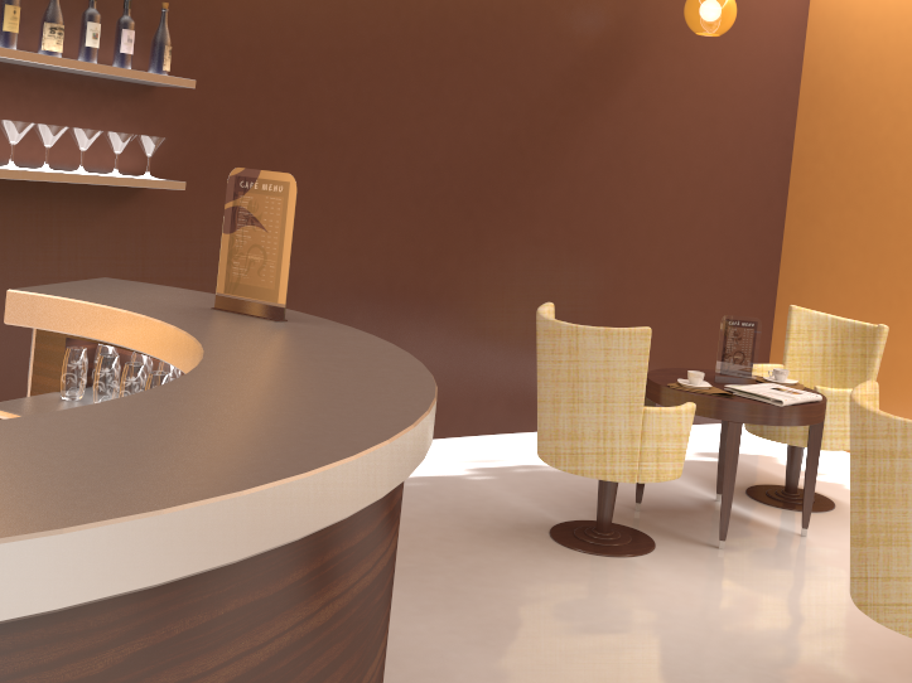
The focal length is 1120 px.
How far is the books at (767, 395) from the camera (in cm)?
523.2
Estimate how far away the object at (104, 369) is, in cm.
322.2
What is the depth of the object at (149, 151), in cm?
462.6
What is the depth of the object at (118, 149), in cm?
449.3
